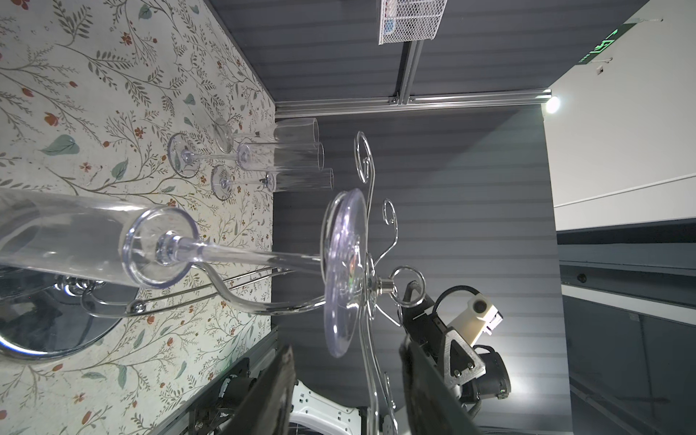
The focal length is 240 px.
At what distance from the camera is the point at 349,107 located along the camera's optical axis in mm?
884

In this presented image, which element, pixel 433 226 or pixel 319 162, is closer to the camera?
pixel 319 162

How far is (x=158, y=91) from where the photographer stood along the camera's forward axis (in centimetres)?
37.5

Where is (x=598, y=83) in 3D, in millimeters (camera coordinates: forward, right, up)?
(1795, 1845, 930)

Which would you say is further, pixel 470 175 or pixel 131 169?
pixel 470 175

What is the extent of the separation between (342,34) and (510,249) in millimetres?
785

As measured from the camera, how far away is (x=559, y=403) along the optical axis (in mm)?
745

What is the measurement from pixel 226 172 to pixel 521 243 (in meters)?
0.894

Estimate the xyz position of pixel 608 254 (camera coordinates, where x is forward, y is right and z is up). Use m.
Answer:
(2.255, 2.414, -0.316)

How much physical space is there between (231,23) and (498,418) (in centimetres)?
127.5

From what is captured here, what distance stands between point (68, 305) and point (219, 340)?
0.316 m

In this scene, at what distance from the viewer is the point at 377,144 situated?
878mm

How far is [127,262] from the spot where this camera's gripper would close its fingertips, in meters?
0.121

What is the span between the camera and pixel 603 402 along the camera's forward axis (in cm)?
201.2

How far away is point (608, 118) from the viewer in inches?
68.16

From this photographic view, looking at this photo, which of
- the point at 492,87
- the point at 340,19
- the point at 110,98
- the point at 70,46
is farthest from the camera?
the point at 492,87

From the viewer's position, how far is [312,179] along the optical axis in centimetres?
50.2

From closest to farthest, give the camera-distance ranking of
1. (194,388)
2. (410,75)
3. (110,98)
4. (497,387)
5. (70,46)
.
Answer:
(70,46) < (110,98) < (497,387) < (194,388) < (410,75)

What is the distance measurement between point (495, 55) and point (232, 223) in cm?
81.5

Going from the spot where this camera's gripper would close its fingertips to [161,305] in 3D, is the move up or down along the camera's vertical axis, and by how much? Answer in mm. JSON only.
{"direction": "down", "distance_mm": 76}

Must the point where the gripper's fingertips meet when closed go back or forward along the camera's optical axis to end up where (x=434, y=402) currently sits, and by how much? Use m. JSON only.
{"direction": "back", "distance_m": 0.029}

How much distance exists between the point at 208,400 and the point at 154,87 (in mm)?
522

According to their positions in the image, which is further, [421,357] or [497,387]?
[497,387]

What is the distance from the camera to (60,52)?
10.08 inches

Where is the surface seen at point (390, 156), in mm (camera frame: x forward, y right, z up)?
(869, 150, 205)

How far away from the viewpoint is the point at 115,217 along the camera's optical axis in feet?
0.445

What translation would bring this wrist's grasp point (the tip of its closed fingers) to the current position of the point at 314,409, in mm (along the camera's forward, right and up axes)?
(431, -72, -336)
